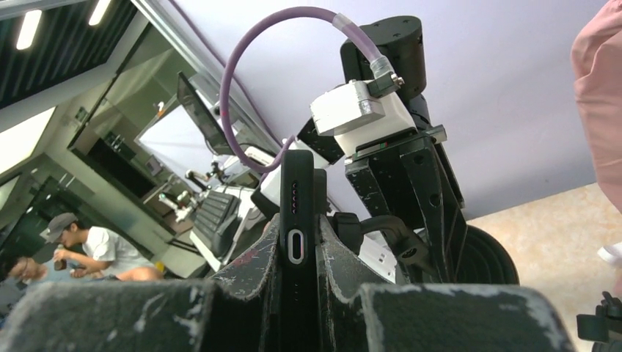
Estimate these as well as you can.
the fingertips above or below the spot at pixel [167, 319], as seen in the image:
above
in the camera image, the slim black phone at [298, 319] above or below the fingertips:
below
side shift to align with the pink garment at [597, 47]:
31.6 centimetres to the right
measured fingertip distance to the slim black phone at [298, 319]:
5.2 centimetres
